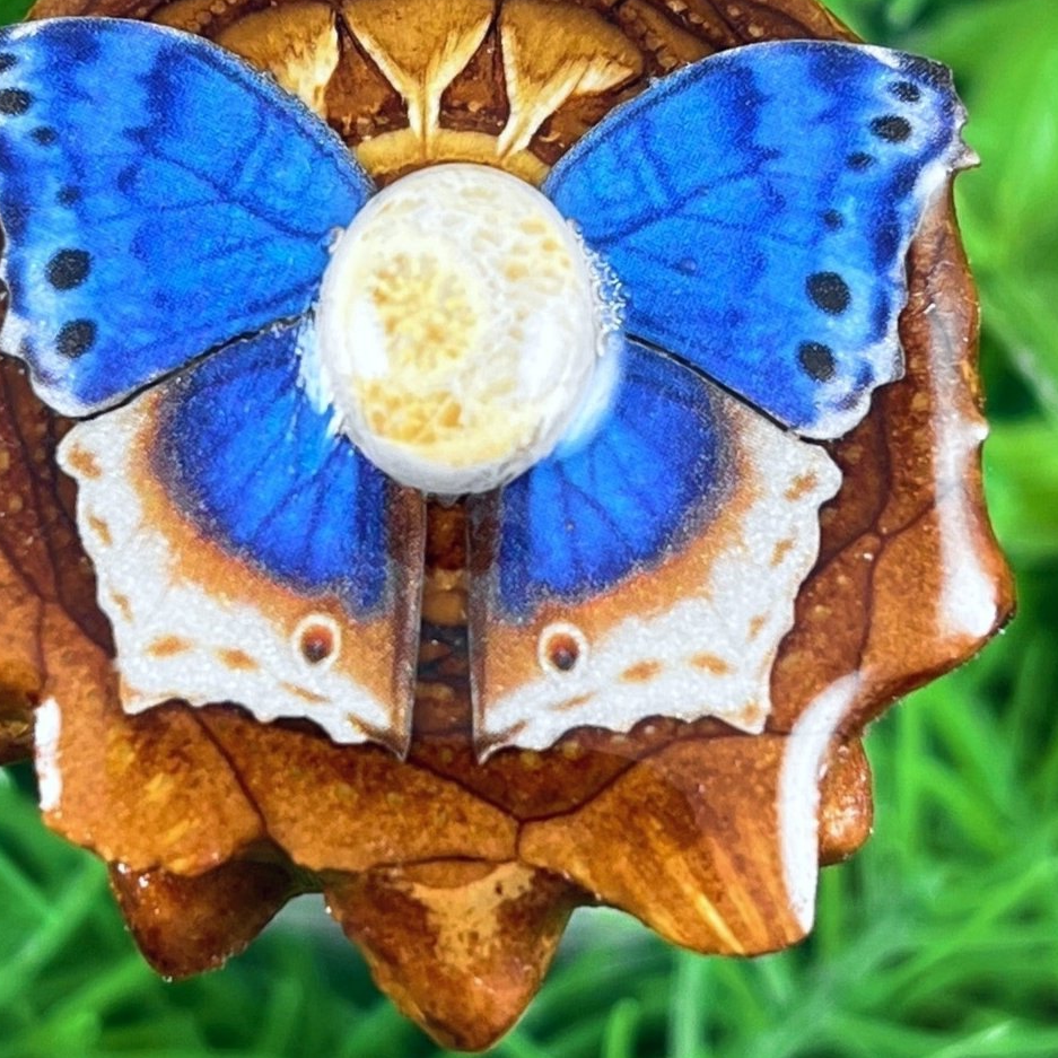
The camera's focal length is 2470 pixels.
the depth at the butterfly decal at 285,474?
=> Approximately 8.9 centimeters.
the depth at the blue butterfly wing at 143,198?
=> Approximately 8.9 centimeters.
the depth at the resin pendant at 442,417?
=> Approximately 8.6 centimeters.
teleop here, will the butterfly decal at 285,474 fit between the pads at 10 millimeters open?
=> No
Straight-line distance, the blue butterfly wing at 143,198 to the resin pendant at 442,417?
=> Looks like 1.4 centimeters.
